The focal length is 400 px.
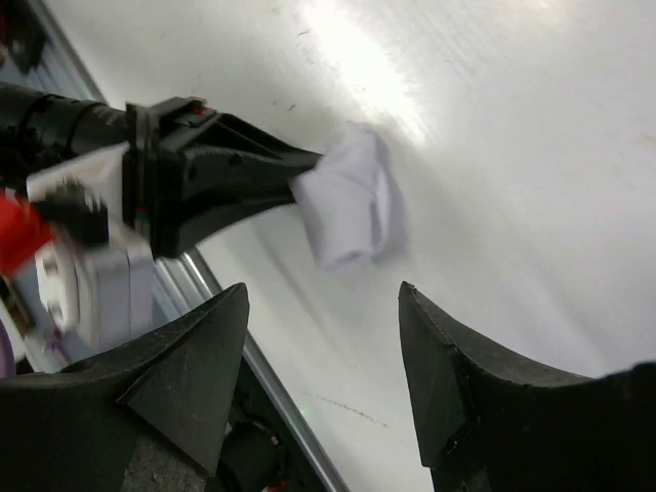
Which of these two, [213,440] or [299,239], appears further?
[299,239]

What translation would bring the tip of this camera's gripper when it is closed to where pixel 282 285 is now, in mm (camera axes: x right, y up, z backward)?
(-42, -18, -205)

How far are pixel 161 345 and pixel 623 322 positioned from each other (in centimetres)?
23.7

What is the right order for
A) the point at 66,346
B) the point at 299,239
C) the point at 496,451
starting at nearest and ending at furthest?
the point at 496,451
the point at 299,239
the point at 66,346

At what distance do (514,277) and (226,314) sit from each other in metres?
0.188

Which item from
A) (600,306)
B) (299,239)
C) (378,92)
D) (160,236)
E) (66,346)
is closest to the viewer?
(160,236)

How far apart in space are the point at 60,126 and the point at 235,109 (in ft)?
0.501

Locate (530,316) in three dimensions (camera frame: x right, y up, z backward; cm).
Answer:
(11.9, -4.4, -24.6)

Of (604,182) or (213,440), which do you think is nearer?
(213,440)

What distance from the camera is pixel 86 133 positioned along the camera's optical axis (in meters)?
0.200

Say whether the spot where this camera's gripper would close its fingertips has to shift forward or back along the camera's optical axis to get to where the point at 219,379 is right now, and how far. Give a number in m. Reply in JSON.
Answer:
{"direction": "back", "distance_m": 0.035}

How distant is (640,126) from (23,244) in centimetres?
26.1

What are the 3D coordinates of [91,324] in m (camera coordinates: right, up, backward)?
(-0.087, -0.029, -0.142)

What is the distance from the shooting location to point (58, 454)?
55mm

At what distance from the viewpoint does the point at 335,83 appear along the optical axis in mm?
277

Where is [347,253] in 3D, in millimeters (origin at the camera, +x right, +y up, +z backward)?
(7, -6, -234)

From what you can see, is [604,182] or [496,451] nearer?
[496,451]

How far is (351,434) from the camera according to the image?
355 mm

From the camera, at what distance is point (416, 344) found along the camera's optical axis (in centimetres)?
11.3

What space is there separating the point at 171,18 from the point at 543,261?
35.3 cm

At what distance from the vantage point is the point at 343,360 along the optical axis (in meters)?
0.337

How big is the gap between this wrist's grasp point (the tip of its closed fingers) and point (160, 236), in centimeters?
9.4

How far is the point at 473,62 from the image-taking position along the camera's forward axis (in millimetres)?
227

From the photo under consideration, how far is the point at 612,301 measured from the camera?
0.220m

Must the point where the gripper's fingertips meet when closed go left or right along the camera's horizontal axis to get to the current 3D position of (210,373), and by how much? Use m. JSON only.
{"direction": "left", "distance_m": 0.028}

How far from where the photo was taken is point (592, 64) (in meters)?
0.198

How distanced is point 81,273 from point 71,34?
42.9 centimetres
